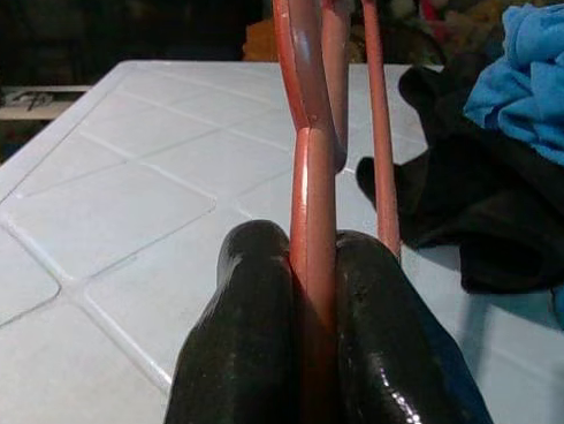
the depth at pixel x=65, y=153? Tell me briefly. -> The image puts pixel x=65, y=153 at a depth of 373 mm.
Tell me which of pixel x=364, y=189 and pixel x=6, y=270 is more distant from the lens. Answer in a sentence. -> Looking at pixel x=364, y=189 and pixel x=6, y=270, the one further back is pixel x=364, y=189.
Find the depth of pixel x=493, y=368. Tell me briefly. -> The camera sees pixel x=493, y=368 at a depth of 185 mm.
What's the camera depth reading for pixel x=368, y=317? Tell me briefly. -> From the lens, pixel x=368, y=317 is about 65 mm away.
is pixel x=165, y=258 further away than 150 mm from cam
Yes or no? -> Yes
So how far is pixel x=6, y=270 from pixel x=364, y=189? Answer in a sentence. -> Measured point to point, pixel x=6, y=270 and pixel x=364, y=189 are 215 mm apart.
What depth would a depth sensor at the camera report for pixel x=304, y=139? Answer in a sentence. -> The estimated depth of pixel x=304, y=139 from the camera is 93 mm.
